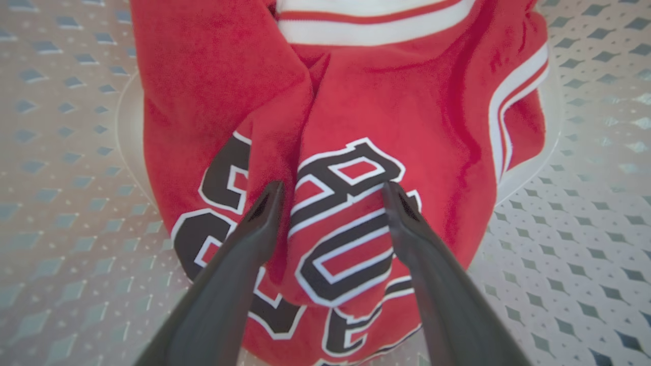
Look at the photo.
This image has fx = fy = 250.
Measured from the camera, the spot at (582, 240) is 10.5 cm away.
From the lens, the spot at (50, 273) is about 8.5 cm away.
The camera sees the spot at (536, 300) at a depth of 10.1 cm.
Of the spot at (74, 25) and the spot at (581, 71), the lower depth value goes to the spot at (74, 25).
The distance from the camera to the spot at (87, 300) is 9.3 cm.
Measured in 3D, the distance from the spot at (582, 240) to the spot at (87, 300) is 21.0 cm.
